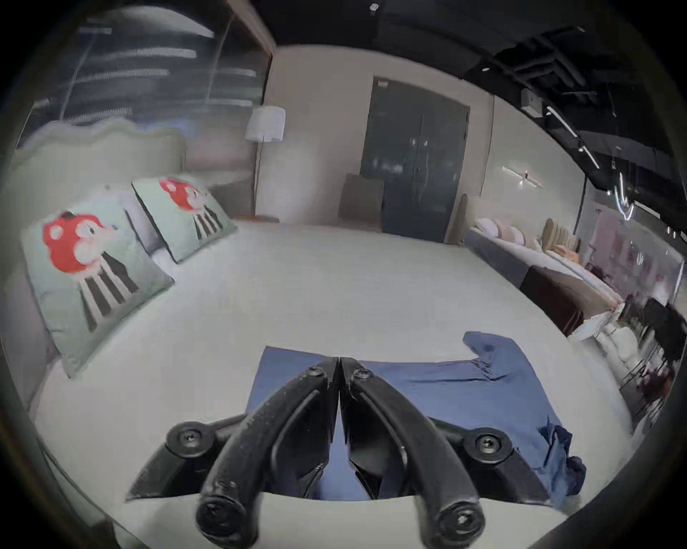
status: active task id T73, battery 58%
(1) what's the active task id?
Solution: T73
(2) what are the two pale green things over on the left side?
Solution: pillows with a red cartoon design
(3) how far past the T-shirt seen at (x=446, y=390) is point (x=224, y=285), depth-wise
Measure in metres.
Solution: 0.202
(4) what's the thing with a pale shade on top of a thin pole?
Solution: a floor lamp
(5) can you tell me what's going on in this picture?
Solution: a black gripper is held over a piece of blue clothing on a big white bed, with two pale green pillows to the left and a dark double door in the background.
